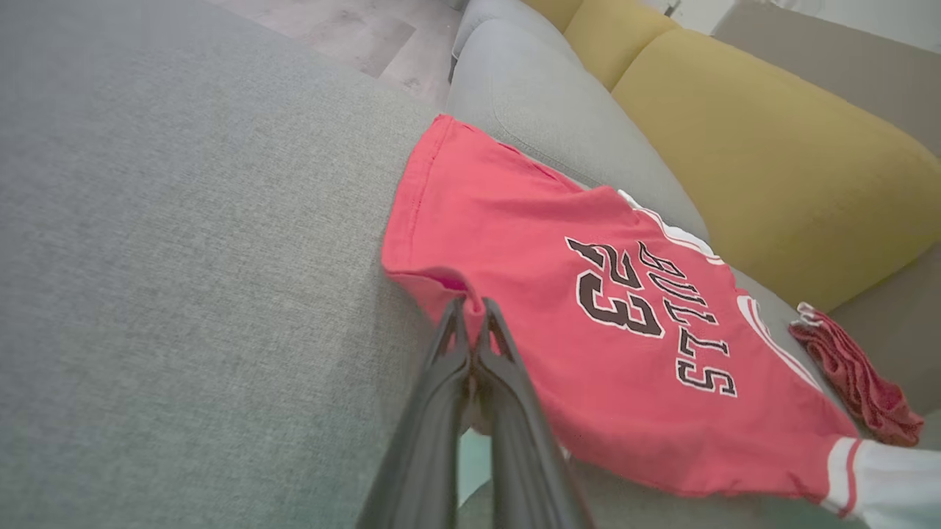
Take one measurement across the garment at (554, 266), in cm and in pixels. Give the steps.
Real size ≈ 35.0 cm
Opposite edges: (422, 138), (790, 497)
Size in the image = √((790 − 422)² + (497 − 138)²) = 514 px
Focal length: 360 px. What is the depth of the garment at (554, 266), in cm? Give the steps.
Depth = focal length × real size / size in the image = 360 × 35.0 / 514 = 24.5 cm
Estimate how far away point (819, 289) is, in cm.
72.8
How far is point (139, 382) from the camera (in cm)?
12.1
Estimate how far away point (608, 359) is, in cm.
22.7
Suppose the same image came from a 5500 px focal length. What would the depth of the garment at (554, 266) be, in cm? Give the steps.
Depth = focal length × real size / size in the image = 5500 × 35.0 / 514 = 374.5 cm
